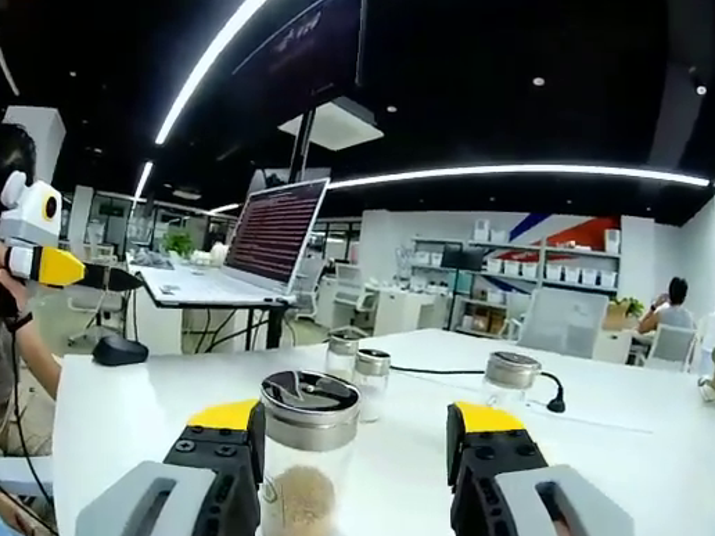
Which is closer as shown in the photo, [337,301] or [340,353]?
[340,353]

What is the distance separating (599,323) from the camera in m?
1.02

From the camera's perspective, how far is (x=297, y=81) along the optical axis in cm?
53.3

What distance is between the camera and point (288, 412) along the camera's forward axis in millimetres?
122

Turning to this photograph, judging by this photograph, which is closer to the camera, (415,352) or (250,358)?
(250,358)

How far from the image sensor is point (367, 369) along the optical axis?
34.1 centimetres

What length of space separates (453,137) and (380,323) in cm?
256.5

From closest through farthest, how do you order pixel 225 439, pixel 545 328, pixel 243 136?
pixel 225 439
pixel 243 136
pixel 545 328

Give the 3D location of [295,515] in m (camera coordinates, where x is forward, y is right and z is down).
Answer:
(0.117, -0.035, 0.139)

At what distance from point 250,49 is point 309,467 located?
2.95m

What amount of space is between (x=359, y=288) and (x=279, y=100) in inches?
135.18

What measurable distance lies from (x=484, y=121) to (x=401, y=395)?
130.18 inches

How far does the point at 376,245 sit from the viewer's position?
554.9cm

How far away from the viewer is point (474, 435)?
0.08 meters

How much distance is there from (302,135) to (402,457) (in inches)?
29.39

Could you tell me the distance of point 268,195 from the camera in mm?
727

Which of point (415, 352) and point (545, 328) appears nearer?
point (415, 352)

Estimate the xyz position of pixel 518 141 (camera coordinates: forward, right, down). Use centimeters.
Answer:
(301.0, 201.2, -158.7)

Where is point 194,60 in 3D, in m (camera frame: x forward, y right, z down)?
(1.990, -1.594, -2.051)

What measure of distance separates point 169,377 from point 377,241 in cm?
529.2

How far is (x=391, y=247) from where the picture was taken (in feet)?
17.98

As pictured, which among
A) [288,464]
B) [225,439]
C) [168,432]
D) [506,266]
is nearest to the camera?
[225,439]

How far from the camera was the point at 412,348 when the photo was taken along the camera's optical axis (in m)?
0.80
